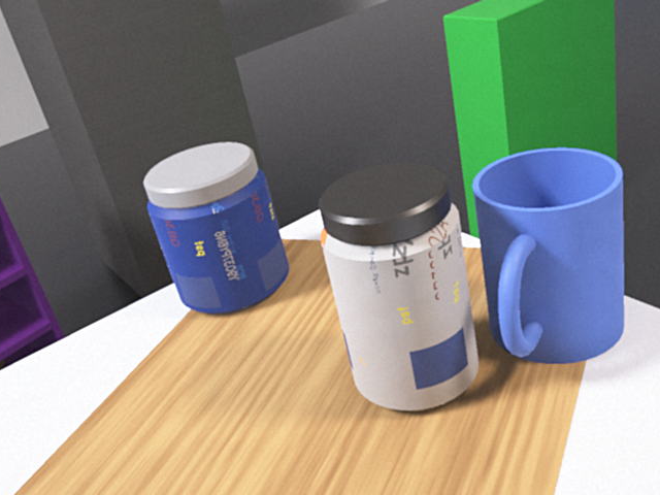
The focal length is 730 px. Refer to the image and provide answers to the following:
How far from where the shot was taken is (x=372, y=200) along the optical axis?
35.0 cm

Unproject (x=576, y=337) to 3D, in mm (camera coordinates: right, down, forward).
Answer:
(131, 48, 392)

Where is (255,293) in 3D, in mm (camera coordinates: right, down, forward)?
(-52, 32, 505)

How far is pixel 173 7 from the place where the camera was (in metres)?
2.06

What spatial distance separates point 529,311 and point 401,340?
0.08 meters

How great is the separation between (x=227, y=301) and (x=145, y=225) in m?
1.77

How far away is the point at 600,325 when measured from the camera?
1.286 ft

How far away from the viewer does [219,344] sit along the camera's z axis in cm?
48.2

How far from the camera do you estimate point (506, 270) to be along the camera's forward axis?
350 mm

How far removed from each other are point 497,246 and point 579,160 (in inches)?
2.90

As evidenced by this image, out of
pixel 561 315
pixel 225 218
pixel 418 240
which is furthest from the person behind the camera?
pixel 225 218

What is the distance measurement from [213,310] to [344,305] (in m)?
0.16

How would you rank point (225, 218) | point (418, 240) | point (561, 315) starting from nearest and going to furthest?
point (418, 240) → point (561, 315) → point (225, 218)

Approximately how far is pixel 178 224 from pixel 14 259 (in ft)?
4.39

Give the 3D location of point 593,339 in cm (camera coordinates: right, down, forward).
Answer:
(14.1, 4.9, 39.4)

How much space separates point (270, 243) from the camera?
506 mm

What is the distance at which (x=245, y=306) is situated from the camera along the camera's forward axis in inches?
19.93

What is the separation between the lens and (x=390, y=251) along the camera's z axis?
340mm

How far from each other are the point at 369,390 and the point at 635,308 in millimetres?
167

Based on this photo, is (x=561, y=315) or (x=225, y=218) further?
(x=225, y=218)

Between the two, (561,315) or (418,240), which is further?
(561,315)

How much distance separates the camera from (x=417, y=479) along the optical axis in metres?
0.35
